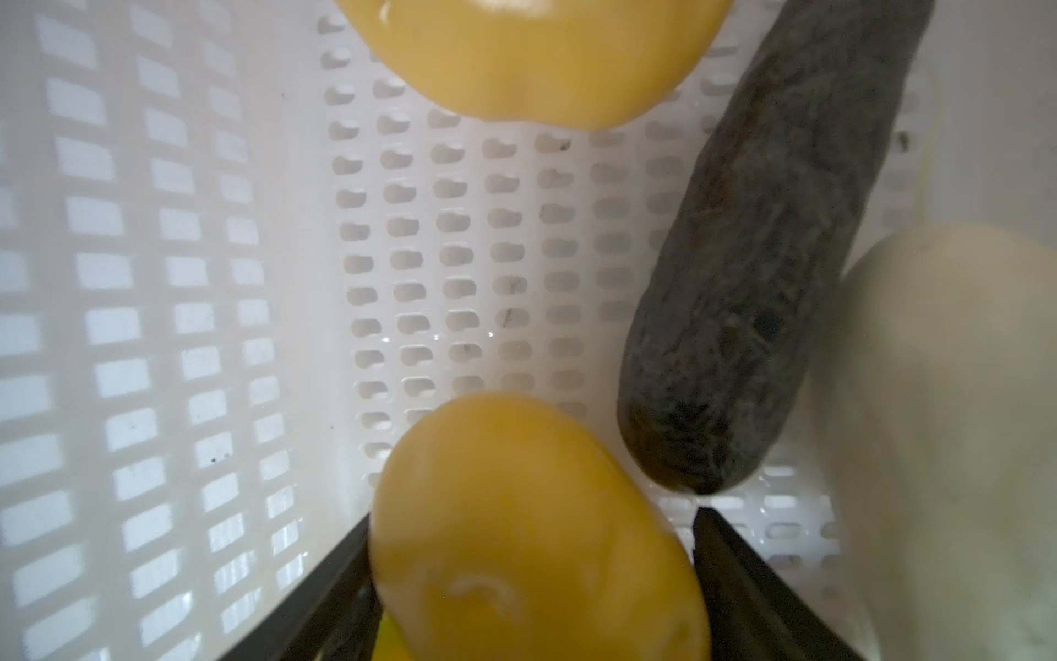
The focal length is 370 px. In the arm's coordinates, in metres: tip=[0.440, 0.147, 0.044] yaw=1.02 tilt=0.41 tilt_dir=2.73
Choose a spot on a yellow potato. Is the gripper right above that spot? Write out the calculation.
Yellow potato: pixel (532, 565)
Where the gripper would land: (537, 532)
Gap right in the image ≈ 0.001 m
Gap up in the image ≈ 0.012 m, ignoring height (the point only appears below the landing spot because of the viewpoint)
Image right, in the arm's axes = (cos(yaw), sin(yaw)) = (cos(1.02), sin(1.02)) = (0.523, 0.852)
Image up, in the arm's axes = (-sin(yaw), cos(yaw)) = (-0.852, 0.523)
Move = gap right × image right + gap up × image up = 0.001 × (0.523, 0.852) + 0.012 × (-0.852, 0.523) = (-0.010, 0.007) m
New position = tip + move = (0.440, 0.147) + (-0.010, 0.007) = (0.430, 0.154) m
Distance to move = √((-0.010)² + 0.007²) = 0.012 m
Lined up (within 0.02 m)? 0.012 < 0.02, so yes
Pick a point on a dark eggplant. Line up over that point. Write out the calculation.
Dark eggplant: pixel (761, 257)
Where the gripper would land: (537, 532)
Gap right in the image ≈ 0.044 m
Gap up in the image ≈ 0.064 m
Image right, in the arm's axes = (cos(yaw), sin(yaw)) = (cos(1.02), sin(1.02)) = (0.523, 0.852)
Image up, in the arm's axes = (-sin(yaw), cos(yaw)) = (-0.852, 0.523)
Move = gap right × image right + gap up × image up = 0.044 × (0.523, 0.852) + 0.064 × (-0.852, 0.523) = (-0.032, 0.071) m
New position = tip + move = (0.440, 0.147) + (-0.032, 0.071) = (0.408, 0.218) m
Distance to move = √((-0.032)² + 0.071²) = 0.078 m
Lined up to begin with (within 0.02 m)? 0.078 ≥ 0.02, so no
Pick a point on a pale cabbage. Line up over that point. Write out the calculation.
Pale cabbage: pixel (942, 428)
Where the gripper would land: (537, 532)
Gap right in the image ≈ 0.078 m
Gap up in the image ≈ 0.032 m
Image right, in the arm's axes = (cos(yaw), sin(yaw)) = (cos(1.02), sin(1.02)) = (0.523, 0.852)
Image up, in the arm's axes = (-sin(yaw), cos(yaw)) = (-0.852, 0.523)
Move = gap right × image right + gap up × image up = 0.078 × (0.523, 0.852) + 0.032 × (-0.852, 0.523) = (0.014, 0.083) m
New position = tip + move = (0.440, 0.147) + (0.014, 0.083) = (0.454, 0.230) m
Distance to move = √(0.014² + 0.083²) = 0.084 m
Lined up to begin with (within 0.02 m)? 0.084 ≥ 0.02, so no
